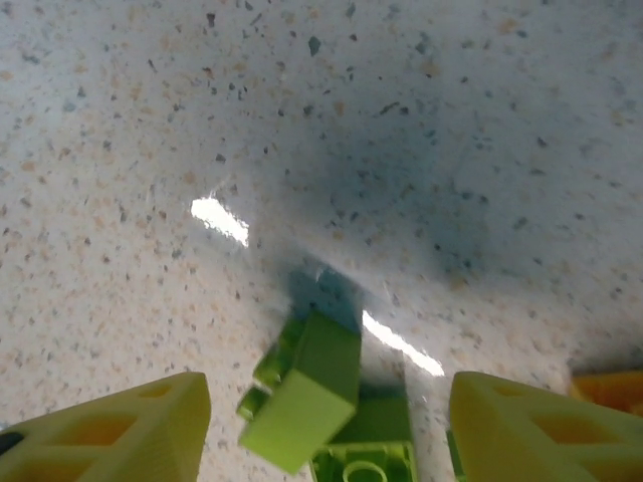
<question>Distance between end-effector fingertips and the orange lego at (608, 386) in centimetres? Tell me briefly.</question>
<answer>Around 8.5 cm to the orange lego at (608, 386).</answer>
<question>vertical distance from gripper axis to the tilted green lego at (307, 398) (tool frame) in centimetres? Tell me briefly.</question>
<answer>Should be 0.6 cm down.</answer>
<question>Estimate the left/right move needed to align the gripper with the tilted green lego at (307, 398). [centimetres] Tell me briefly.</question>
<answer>For the tilted green lego at (307, 398): 0.5 cm left.</answer>
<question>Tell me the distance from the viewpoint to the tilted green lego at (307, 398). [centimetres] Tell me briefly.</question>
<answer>Maybe 9.9 cm.</answer>
